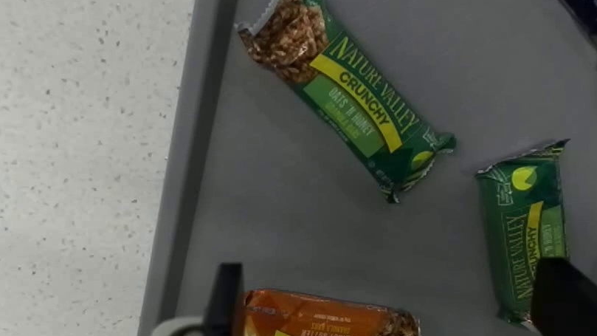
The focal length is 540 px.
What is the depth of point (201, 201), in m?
0.318
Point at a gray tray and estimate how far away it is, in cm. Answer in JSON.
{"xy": [464, 28], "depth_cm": 29.0}
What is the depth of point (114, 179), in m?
0.310
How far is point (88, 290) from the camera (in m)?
0.338
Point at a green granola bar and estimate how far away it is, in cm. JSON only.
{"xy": [297, 40], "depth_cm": 26.4}
